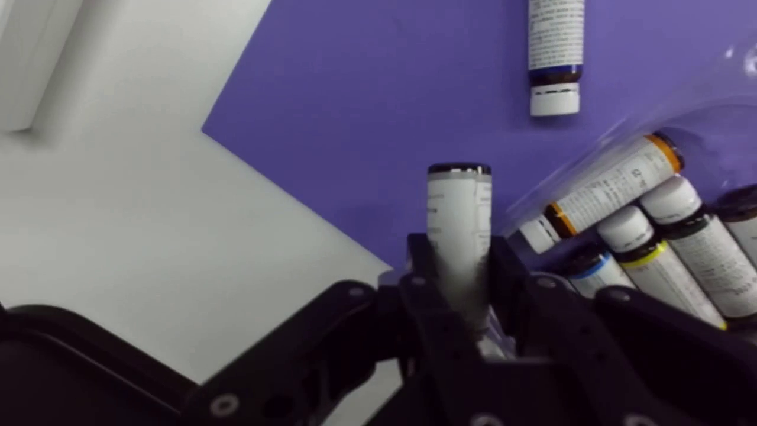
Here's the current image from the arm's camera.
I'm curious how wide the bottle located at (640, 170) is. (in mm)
20 mm.
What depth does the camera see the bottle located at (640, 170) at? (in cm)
19.4 cm.
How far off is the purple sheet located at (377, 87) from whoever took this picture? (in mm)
233 mm.
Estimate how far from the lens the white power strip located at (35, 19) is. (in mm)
227 mm.
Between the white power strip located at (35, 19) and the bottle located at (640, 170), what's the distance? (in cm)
30.8 cm.
